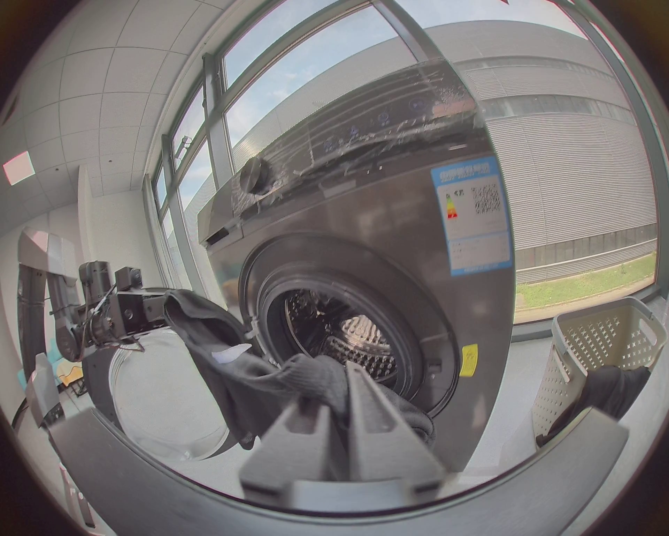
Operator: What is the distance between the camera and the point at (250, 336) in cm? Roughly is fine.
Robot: 39 cm
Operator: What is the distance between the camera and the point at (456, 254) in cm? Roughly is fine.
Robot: 16 cm
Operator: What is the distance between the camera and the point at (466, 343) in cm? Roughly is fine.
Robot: 18 cm
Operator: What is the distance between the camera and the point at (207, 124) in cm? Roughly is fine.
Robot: 104 cm
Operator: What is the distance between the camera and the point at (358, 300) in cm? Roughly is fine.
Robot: 24 cm
